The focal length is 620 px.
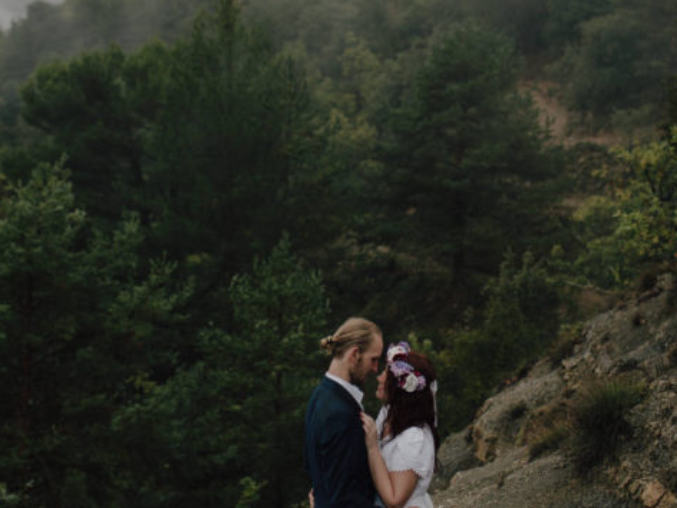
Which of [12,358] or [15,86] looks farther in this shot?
[15,86]

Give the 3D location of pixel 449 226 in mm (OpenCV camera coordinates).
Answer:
(3805, -975, 20910)

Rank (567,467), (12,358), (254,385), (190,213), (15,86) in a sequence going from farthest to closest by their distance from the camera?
(15,86)
(190,213)
(254,385)
(12,358)
(567,467)

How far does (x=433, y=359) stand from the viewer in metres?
16.0

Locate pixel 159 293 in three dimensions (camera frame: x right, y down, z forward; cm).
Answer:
(-361, 77, 1295)

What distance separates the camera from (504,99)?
20976 mm

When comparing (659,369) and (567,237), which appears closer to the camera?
(659,369)

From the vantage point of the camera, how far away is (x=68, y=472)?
39.8ft

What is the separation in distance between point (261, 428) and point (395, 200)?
9.94m

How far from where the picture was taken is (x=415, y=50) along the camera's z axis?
38.5m

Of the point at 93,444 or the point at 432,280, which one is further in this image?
the point at 432,280

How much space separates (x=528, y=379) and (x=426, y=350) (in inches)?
232

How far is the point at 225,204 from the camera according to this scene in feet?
61.7

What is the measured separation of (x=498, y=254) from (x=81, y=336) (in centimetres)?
1285

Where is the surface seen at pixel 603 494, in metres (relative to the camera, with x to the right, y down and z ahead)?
(2.51, 2.26, 5.94)

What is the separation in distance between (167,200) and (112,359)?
24.5 feet

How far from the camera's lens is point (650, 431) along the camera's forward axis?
19.9 ft

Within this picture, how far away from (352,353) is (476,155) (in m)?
17.0

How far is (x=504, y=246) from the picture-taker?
19.9m

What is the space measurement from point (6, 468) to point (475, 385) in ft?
30.0

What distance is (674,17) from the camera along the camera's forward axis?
91.5 ft

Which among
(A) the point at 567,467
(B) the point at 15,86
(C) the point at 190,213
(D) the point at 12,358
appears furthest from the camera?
(B) the point at 15,86

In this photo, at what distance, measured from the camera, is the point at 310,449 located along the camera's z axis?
12.0 feet
